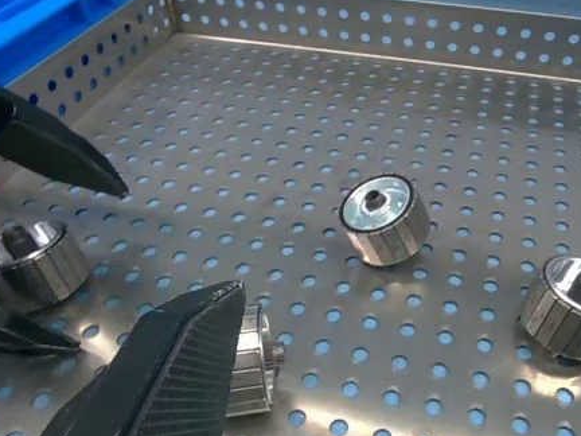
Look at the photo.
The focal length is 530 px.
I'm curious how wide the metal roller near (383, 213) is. around 0.033 m
